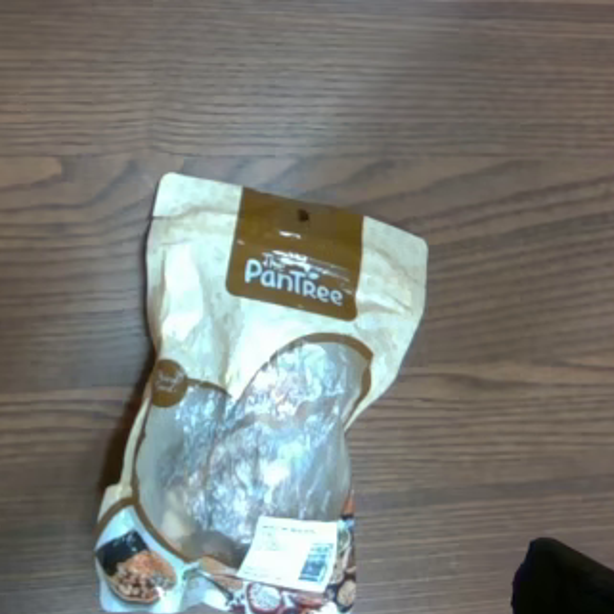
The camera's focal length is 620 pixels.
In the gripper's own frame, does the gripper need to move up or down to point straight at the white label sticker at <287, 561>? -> Move the gripper down.
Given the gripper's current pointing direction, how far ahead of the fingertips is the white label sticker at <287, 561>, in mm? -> That'd be 161 mm.
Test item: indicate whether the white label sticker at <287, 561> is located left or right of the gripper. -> I'd say right.
